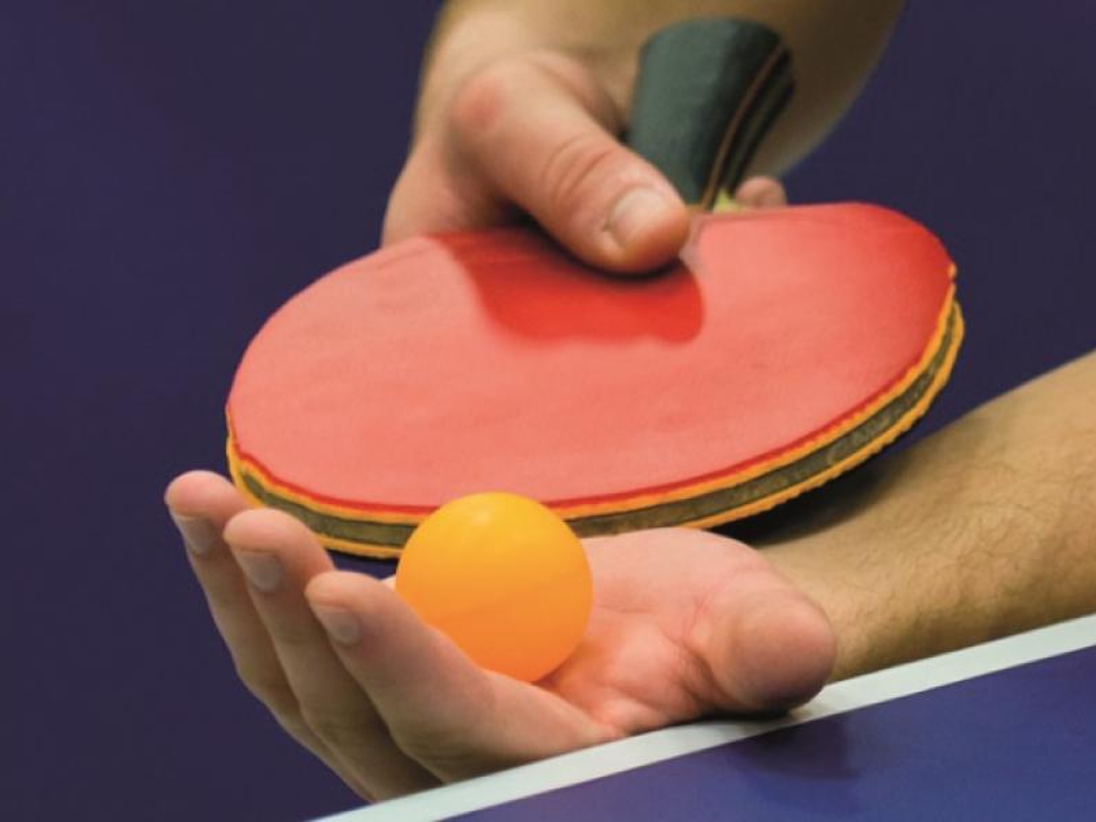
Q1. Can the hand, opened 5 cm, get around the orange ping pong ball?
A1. Yes.

